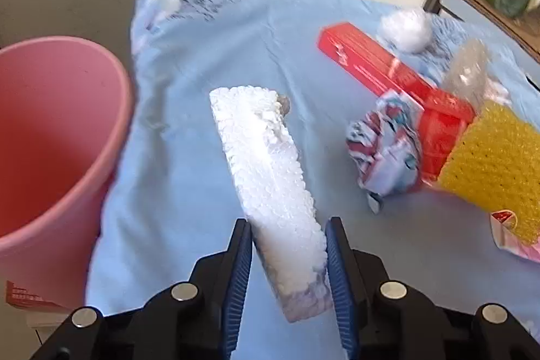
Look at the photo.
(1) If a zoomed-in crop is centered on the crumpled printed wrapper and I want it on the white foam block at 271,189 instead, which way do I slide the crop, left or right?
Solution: Left
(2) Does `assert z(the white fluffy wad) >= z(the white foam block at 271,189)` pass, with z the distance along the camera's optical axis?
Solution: Yes
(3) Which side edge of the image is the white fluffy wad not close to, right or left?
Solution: Left
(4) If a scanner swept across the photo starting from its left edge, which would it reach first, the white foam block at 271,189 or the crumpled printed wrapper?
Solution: The white foam block
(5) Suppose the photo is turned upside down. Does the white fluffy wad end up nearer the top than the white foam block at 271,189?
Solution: No
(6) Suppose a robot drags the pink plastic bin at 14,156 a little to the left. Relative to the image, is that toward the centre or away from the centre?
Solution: Away from the centre
